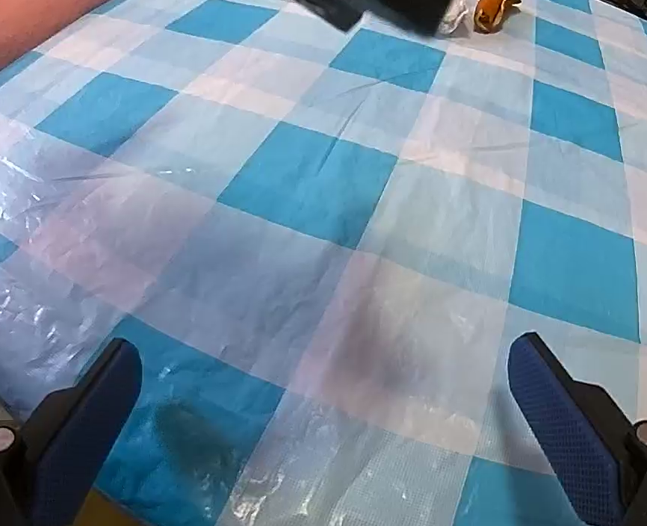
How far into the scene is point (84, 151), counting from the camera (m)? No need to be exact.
approx. 0.18 m
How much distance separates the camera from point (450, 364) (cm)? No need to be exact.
approx. 14 cm
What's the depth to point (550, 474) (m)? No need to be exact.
approx. 0.11 m
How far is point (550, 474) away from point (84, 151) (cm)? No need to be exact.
approx. 22 cm
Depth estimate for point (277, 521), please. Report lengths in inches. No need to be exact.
approx. 4 in
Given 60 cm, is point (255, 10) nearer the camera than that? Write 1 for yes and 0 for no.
1
